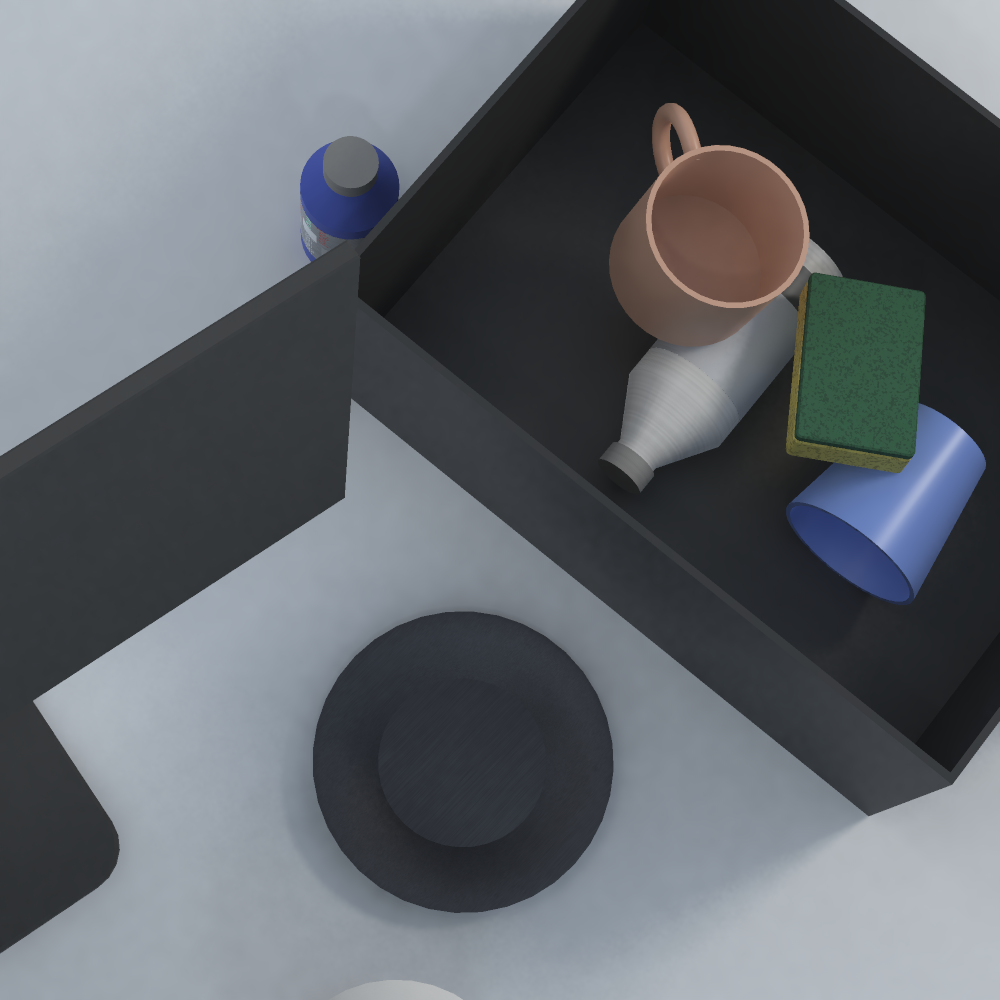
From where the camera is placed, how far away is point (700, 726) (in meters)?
1.27

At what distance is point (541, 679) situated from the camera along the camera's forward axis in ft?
4.13

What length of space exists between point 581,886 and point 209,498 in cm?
39.3

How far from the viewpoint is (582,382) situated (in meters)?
1.31

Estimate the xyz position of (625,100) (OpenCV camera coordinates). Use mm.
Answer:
(76, -241, 1351)

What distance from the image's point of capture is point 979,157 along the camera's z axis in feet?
4.01

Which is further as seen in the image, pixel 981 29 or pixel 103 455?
pixel 981 29

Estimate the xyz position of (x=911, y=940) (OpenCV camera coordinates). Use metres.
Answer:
(0.230, 0.246, 1.253)

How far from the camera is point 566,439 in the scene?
130.0cm

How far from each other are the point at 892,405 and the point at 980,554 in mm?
141

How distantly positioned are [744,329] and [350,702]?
302 mm

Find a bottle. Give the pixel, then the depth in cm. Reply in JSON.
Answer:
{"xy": [344, 194], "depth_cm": 121.7}

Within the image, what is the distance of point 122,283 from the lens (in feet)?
4.27

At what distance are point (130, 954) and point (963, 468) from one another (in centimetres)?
52.8

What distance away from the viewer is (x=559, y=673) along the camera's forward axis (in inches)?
49.51

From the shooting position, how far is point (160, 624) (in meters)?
1.26

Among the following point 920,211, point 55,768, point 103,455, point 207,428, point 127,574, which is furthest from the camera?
point 920,211

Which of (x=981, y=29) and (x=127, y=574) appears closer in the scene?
(x=127, y=574)

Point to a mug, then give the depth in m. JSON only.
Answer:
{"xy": [706, 239], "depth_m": 1.255}
